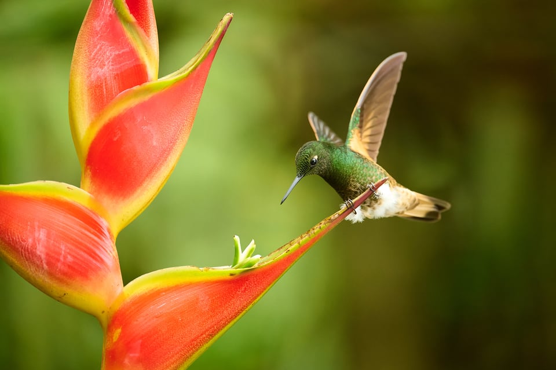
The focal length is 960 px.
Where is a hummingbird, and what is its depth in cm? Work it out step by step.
Location: (364, 154)
Edge pixels: (375, 69), (377, 218)
Size in the image = √((377 − 375)² + (218 − 69)²) = 149 px
True size ≈ 8.7 cm
Distance from the camera = focal length × true size / size in the image = 960 × 8.7 / 149 = 56.1 cm
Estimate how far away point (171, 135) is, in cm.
38.1
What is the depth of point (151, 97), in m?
0.374
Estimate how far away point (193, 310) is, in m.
0.372
